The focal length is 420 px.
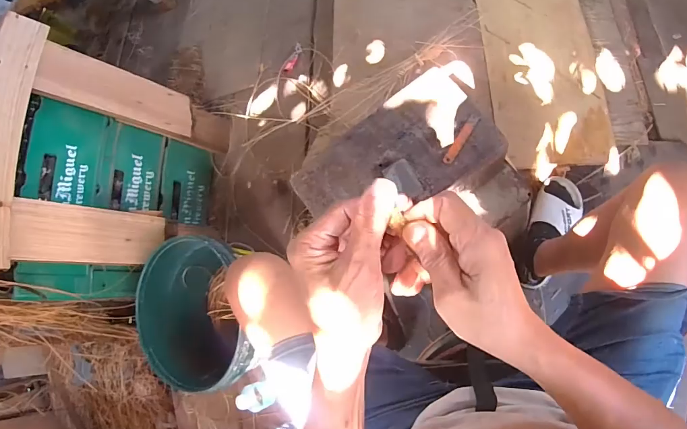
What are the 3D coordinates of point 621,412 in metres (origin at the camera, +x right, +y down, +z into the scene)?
(0.220, 0.156, 0.249)

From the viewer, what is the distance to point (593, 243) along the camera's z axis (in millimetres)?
514

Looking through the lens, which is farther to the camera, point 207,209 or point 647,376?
point 207,209

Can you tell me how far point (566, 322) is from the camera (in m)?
0.444

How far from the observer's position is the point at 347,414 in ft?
0.927

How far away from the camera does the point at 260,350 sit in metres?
0.496

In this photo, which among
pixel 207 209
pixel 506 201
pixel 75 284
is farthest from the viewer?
pixel 207 209

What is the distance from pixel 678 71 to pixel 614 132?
328 millimetres

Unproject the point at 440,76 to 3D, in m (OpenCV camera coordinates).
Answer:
(0.129, -0.197, 0.549)

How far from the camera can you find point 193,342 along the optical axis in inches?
35.03

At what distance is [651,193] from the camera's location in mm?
376

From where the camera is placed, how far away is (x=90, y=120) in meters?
0.809

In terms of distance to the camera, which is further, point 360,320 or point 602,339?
point 602,339

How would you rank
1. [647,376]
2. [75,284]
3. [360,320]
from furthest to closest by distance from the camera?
1. [75,284]
2. [647,376]
3. [360,320]

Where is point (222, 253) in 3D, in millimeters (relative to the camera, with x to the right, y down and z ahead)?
(-228, 68, 750)

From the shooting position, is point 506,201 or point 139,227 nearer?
point 506,201

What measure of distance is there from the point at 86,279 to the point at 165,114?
0.428 metres

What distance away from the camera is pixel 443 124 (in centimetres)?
52.3

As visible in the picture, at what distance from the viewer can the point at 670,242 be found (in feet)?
1.153

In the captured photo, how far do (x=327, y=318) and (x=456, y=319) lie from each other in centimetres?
8.7

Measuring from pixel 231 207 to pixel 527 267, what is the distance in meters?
0.775

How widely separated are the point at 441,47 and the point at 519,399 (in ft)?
2.746

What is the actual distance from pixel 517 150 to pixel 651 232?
523 mm
